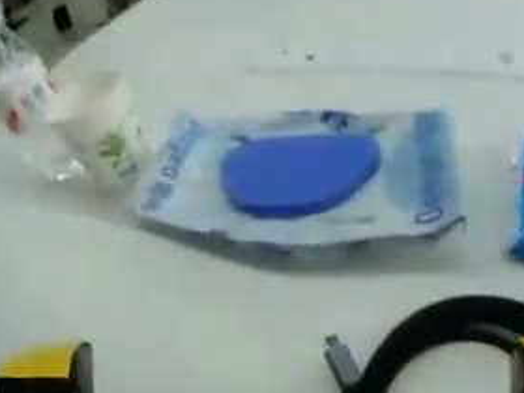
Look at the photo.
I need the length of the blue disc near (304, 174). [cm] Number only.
10.1
